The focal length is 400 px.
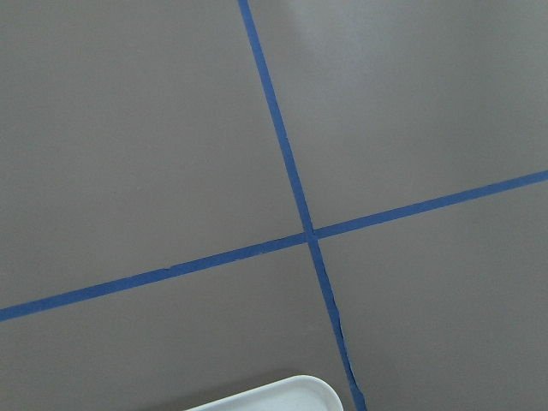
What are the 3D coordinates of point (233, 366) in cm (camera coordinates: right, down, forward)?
(-3.5, 13.6, 34.0)

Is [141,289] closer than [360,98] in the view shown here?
Yes

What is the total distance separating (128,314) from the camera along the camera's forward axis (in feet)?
1.11

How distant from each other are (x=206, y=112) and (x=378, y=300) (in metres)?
0.24

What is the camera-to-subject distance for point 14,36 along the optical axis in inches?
15.00

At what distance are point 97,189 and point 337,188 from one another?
22.3 cm

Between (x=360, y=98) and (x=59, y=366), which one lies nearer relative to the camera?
(x=59, y=366)

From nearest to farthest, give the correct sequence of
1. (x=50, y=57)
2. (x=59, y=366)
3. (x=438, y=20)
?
(x=59, y=366)
(x=50, y=57)
(x=438, y=20)

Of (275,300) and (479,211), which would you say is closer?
(275,300)

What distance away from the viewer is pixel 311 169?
0.39 metres

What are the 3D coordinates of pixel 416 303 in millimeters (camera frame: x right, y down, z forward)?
(133, 89, 372)

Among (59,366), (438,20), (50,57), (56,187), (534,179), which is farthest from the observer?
(438,20)

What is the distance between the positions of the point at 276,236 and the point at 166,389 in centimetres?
15.9

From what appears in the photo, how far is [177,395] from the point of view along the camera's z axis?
0.33m

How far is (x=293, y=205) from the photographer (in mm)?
379

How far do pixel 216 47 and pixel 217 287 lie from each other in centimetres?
23.9

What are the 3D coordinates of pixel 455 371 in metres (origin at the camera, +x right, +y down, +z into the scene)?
(0.165, 0.149, 0.363)

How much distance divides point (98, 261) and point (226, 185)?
0.427 ft

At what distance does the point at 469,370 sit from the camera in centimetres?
36.5

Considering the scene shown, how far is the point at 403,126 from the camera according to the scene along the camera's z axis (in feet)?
1.35

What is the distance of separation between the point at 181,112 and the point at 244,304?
7.52 inches

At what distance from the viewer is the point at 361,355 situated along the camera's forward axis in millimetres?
356

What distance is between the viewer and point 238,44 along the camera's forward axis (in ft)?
1.34
